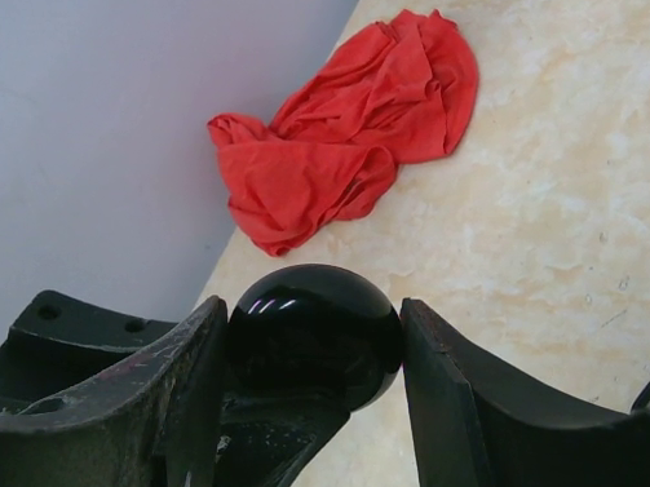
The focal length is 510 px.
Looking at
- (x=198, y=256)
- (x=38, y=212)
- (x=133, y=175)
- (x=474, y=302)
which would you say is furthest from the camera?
(x=198, y=256)

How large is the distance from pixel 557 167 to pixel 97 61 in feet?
1.75

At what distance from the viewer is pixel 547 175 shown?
410mm

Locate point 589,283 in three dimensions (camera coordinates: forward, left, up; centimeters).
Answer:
(35.2, -18.7, -2.8)

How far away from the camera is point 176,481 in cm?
9.1

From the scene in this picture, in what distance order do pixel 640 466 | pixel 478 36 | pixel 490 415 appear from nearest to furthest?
1. pixel 640 466
2. pixel 490 415
3. pixel 478 36

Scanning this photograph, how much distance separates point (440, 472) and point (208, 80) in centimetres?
67.1

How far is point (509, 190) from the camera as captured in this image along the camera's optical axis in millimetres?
429

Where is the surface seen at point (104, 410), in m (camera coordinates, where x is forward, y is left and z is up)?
(0.071, 0.031, -0.023)

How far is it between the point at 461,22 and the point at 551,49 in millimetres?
134

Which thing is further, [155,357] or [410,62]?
[410,62]

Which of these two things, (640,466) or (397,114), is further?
(397,114)

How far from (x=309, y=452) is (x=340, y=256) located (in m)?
0.41

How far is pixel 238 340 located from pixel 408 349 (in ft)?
0.15

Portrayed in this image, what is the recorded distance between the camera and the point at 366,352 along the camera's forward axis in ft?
0.42

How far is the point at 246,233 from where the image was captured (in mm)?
651

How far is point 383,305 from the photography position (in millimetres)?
133

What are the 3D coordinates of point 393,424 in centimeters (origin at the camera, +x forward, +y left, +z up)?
(41.8, -5.7, -15.0)

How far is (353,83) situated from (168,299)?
0.40 metres

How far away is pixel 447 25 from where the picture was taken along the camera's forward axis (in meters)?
0.55

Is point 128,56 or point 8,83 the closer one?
point 8,83

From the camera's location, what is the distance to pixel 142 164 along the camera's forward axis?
67.2cm

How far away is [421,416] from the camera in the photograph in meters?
0.13
